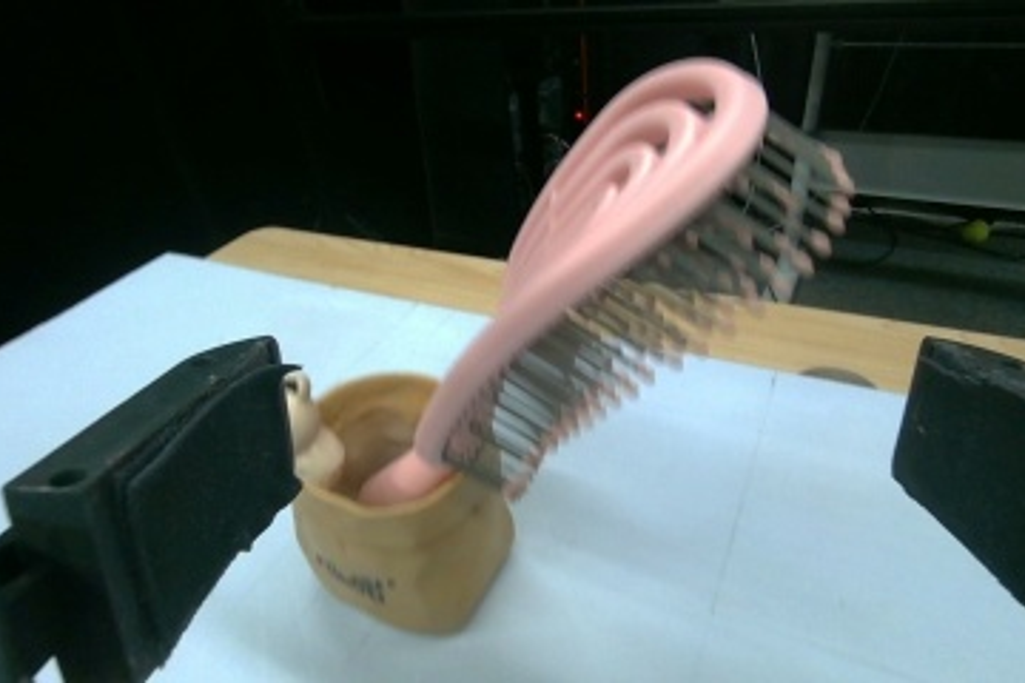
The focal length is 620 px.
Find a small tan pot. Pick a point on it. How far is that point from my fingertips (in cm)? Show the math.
Where the fingertips would meet: at (588, 388), depth ≈ 11.2 cm
Small tan pot: at (405, 559), depth ≈ 20.8 cm
Ahead = object depth − fingertip depth = 20.8 − 11.2 = 9.6 cm
Right of the fingertips ≈ -5.4 cm
Down from the fingertips ≈ 6.5 cm
Distance = √(ahead² + right² + down²) = √(9.6² + (-5.4)² + 6.5²) = 12.8 cm
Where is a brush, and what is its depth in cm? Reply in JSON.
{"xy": [690, 209], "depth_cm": 9.3}
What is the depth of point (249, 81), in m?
1.316
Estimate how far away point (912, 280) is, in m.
1.598
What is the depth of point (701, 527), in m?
0.265
